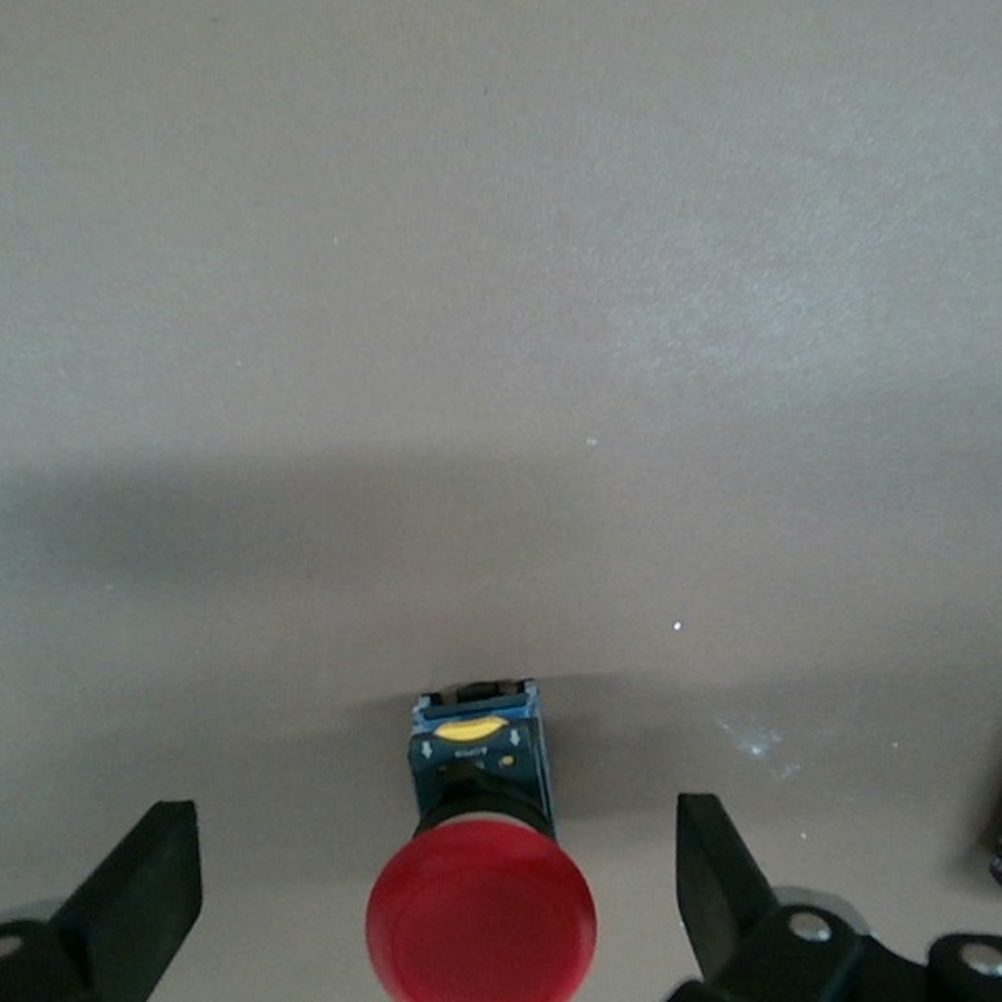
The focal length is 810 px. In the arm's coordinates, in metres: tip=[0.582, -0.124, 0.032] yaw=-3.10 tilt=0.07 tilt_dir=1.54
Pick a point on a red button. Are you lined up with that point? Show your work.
Red button: at (479, 913)
Where the gripper would land: (442, 815)
Error right in the picture ≈ 0.008 m
Error up in the picture ≈ 0.000 m
Picture right, in the arm's axes = (cos(yaw), sin(yaw)) = (cos(-3.10), sin(-3.10)) = (-0.999, -0.042)
Picture up, in the arm's axes = (-sin(yaw), cos(yaw)) = (0.042, -0.999)
Move = error right · picture right + error up · picture up = 0.008 · (-0.999, -0.042) + 0.000 · (0.042, -0.999) = (-0.008, 0.000) m
Goal = tip + move = (0.582, -0.124) + (-0.008, 0.000) = (0.574, -0.124) m
Length of the move = √((-0.008)² + 0.000²) = 0.008 m
Lined up (within 0.02 m)? 0.008 < 0.02, so yes
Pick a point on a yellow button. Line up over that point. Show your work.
Yellow button: at (479, 729)
Where the gripper would land: (442, 815)
Error right in the picture ≈ 0.008 m
Error up in the picture ≈ 0.014 m
Picture right, in the arm's axes = (cos(yaw), sin(yaw)) = (cos(-3.10), sin(-3.10)) = (-0.999, -0.042)
Picture up, in the arm's axes = (-sin(yaw), cos(yaw)) = (0.042, -0.999)
Move = error right · picture right + error up · picture up = 0.008 · (-0.999, -0.042) + 0.014 · (0.042, -0.999) = (-0.007, -0.014) m
Goal = tip + move = (0.582, -0.124) + (-0.007, -0.014) = (0.575, -0.138) m
Length of the move = √((-0.007)² + (-0.014)²) = 0.016 m
Lined up to begin with (within 0.02 m)? 0.016 < 0.02, so yes
